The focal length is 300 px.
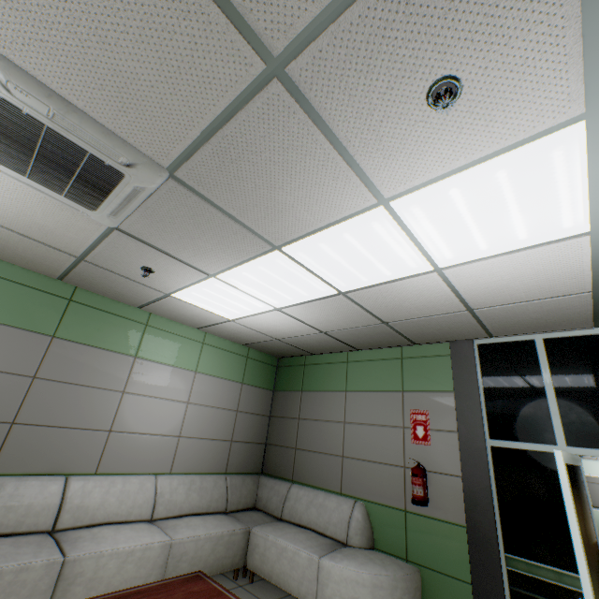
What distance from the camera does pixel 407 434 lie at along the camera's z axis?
420 cm

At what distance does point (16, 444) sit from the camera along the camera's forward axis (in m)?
3.29

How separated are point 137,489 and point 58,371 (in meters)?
1.81

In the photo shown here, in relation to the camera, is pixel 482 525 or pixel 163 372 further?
pixel 163 372

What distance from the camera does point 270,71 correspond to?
1332 millimetres

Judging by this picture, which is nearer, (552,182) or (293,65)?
(293,65)

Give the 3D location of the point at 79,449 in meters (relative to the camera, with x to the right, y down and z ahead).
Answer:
(-2.71, 1.85, 3.68)

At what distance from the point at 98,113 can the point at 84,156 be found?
1.11ft

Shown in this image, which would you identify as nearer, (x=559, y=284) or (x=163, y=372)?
(x=559, y=284)

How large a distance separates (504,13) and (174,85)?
1370 millimetres

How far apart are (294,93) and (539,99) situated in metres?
1.08

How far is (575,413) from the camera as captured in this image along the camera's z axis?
3.20 meters

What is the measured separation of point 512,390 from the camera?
3.63 metres

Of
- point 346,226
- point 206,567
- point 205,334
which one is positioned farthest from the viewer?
point 205,334

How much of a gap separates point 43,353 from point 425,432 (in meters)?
4.94

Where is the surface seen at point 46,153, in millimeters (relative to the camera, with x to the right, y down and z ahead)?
(-1549, -890, 1832)

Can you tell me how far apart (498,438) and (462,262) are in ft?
7.99

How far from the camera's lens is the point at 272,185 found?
6.34 ft

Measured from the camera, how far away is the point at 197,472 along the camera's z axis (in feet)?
15.5

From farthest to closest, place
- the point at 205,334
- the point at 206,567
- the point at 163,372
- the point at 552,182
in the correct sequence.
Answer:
the point at 205,334, the point at 163,372, the point at 206,567, the point at 552,182

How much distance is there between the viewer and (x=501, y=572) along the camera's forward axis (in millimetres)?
3082

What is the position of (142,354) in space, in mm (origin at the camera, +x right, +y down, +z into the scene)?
(-2325, 812, 4441)

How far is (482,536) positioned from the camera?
3271mm
